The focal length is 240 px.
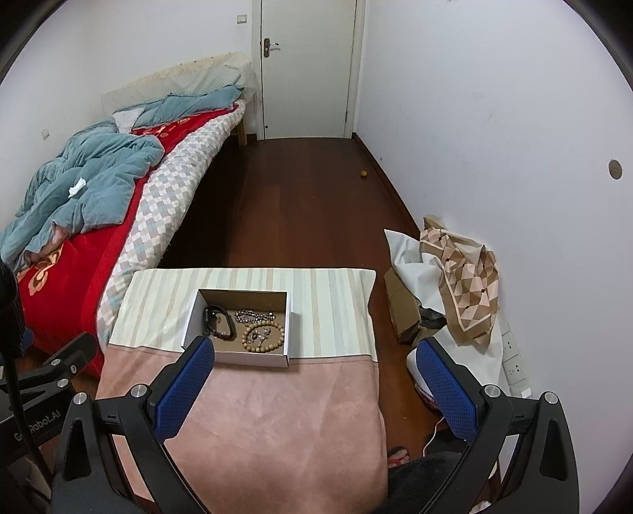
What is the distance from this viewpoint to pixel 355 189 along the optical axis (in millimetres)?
1544

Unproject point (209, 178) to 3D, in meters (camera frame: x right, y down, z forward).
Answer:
(-0.777, -0.670, 1.598)

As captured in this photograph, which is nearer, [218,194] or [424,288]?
[424,288]

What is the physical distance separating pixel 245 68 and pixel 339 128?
1.064 meters

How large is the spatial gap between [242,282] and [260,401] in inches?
10.00

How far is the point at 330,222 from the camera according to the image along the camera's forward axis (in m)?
1.320

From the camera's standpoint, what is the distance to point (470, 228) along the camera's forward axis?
773mm

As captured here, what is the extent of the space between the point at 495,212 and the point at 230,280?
816 mm

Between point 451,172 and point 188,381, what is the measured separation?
1.072 metres

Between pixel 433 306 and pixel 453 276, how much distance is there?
138 millimetres

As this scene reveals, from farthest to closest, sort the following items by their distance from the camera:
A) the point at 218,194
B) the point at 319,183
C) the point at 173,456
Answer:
the point at 319,183
the point at 218,194
the point at 173,456

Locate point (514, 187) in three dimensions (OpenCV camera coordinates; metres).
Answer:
(0.604, -0.247, 0.521)

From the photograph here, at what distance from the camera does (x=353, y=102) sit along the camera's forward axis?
184.6cm

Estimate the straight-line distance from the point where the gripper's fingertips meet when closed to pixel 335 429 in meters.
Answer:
0.305

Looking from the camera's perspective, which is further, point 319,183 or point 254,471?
point 319,183

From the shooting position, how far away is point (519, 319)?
0.539 metres

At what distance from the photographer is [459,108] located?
66.7cm

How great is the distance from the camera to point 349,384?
1.265ft

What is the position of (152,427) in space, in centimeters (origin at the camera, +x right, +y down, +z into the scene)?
(-5.3, 5.2, 5.4)

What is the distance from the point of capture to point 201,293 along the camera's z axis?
42.2 cm

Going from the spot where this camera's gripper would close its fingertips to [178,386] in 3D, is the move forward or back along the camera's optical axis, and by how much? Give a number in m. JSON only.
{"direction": "back", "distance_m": 0.056}

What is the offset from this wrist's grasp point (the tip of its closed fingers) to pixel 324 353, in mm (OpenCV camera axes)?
(17, 116, 292)

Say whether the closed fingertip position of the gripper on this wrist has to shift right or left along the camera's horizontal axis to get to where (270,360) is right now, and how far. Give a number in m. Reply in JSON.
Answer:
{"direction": "left", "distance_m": 0.072}

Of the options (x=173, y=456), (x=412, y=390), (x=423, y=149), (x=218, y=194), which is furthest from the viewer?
(x=218, y=194)

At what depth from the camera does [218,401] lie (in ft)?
1.146

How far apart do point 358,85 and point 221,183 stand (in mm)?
1496

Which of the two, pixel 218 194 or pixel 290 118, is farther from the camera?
pixel 290 118
